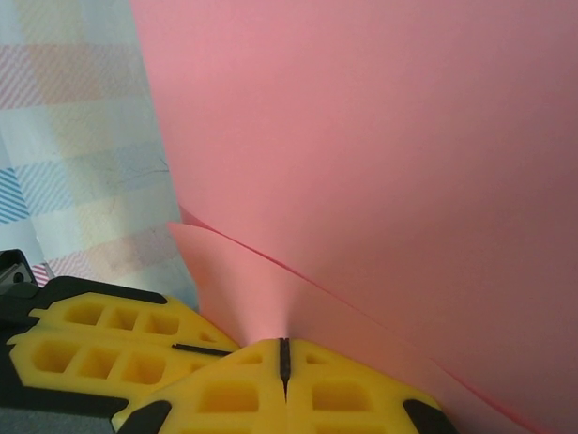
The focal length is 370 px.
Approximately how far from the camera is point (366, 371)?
7.2 cm

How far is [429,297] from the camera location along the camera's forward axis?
5.9 centimetres

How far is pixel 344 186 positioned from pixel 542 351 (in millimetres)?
37

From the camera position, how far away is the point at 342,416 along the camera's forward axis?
0.190 feet

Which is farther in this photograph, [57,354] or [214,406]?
[57,354]

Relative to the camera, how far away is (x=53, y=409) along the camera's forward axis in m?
0.083

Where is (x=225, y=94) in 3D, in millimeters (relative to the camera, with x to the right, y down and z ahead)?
(-14, -27, 82)

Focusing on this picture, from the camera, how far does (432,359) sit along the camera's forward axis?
0.204ft

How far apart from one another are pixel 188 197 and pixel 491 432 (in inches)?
3.63

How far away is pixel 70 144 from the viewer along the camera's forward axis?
8.20 inches

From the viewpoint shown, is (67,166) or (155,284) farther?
(67,166)

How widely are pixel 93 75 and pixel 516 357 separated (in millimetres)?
164

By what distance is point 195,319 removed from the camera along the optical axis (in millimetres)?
122

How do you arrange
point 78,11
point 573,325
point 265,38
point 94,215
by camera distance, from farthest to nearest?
point 94,215 > point 78,11 > point 265,38 > point 573,325

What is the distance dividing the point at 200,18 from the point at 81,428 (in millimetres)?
98

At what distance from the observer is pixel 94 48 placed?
13.6cm

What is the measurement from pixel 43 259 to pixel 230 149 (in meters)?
0.653

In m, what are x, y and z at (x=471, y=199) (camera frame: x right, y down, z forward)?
(0.024, -0.002, 0.049)

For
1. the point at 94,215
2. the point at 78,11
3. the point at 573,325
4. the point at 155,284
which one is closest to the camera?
the point at 573,325

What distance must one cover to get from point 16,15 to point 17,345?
0.212 meters

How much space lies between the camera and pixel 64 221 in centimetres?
31.0

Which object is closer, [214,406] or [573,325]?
[573,325]

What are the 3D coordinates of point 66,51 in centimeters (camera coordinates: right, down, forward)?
(-10.0, -7.4, 16.2)
